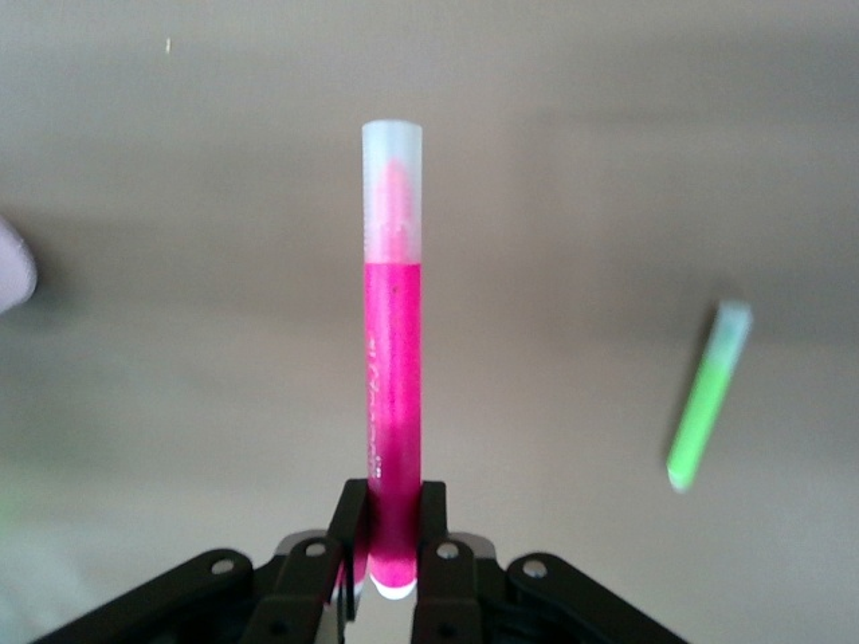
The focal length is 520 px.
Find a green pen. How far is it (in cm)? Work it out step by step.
Location: (732, 325)
Edges: (691, 390), (722, 400)
Apparent size = sqrt((722 - 691)**2 + (400 - 390)**2) = 33 px
Actual size ~ 1.9 cm
Distance = focal length * actual size / apparent size = 520 * 1.9 / 33 = 29.9 cm
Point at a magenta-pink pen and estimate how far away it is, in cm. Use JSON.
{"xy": [392, 141], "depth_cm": 12.0}
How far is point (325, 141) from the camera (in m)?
0.276
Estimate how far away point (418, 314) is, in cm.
13.1
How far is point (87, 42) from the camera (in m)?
0.271
